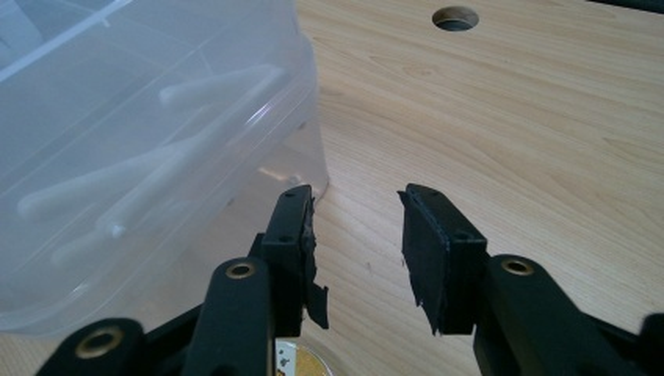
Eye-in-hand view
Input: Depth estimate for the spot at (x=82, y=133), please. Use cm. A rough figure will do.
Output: 11 centimeters
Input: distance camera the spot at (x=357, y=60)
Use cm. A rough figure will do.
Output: 36 centimeters
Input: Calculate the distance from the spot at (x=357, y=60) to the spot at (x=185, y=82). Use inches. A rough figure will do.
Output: 10 inches
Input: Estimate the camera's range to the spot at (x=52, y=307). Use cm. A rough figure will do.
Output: 12 centimeters
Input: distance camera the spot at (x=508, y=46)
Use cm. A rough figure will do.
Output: 34 centimeters
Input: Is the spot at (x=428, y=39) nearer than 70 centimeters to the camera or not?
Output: yep
